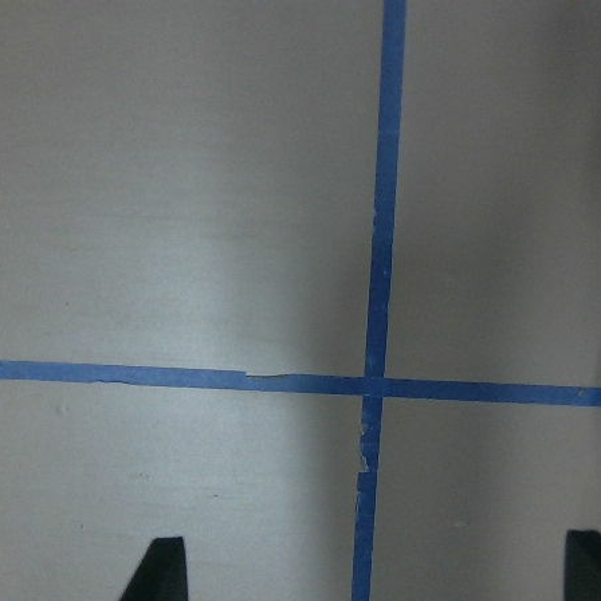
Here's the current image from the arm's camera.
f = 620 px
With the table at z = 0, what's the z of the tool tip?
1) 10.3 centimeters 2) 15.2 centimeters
2
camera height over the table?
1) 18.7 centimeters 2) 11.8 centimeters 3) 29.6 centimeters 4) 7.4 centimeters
3
